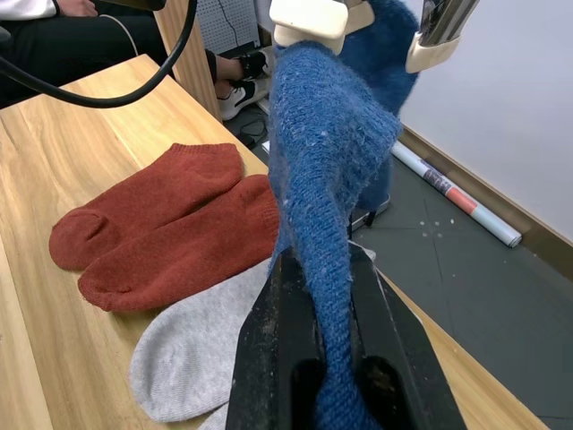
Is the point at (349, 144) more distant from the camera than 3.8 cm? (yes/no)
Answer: yes
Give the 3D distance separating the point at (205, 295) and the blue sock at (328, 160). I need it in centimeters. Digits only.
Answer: 20.3
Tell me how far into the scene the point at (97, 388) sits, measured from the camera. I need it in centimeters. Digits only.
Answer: 23.5
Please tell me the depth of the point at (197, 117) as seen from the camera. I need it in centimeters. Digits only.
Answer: 40.7
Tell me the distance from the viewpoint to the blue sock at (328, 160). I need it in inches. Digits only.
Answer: 3.2
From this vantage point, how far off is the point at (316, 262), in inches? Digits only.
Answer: 2.7
